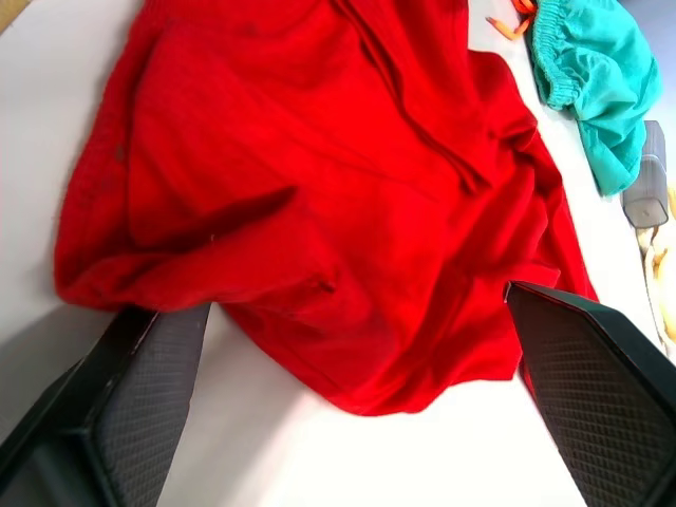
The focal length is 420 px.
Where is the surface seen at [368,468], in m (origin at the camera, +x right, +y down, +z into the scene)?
(0.009, 0.073, 0.139)

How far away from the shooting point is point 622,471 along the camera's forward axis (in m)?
0.064

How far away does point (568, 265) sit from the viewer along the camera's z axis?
0.934 ft

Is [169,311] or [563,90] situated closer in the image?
[169,311]

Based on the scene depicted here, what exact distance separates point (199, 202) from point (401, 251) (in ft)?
0.299

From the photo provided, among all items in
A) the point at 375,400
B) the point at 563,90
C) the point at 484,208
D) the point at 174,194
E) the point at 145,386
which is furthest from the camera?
the point at 563,90

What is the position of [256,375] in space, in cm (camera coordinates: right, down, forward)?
(-2.3, 3.4, 11.4)

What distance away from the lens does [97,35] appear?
0.102m

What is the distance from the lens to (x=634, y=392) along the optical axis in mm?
61

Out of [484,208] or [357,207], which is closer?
[357,207]

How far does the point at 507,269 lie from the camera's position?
0.203 m

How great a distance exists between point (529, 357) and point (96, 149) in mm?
109

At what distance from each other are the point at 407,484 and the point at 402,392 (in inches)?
1.34

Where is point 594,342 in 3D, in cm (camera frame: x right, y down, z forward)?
(4.2, 1.5, 6.8)

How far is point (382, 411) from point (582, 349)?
86mm

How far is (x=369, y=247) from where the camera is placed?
6.12 inches

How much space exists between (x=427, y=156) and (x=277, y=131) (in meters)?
0.100

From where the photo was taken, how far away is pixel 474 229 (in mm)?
219

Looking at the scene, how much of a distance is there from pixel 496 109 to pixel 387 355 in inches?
7.31

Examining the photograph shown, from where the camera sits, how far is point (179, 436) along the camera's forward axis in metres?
0.076

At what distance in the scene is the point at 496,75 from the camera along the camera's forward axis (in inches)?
10.12

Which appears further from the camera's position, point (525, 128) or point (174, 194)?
point (525, 128)

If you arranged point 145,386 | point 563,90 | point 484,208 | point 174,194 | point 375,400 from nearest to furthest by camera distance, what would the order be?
point 145,386, point 174,194, point 375,400, point 484,208, point 563,90
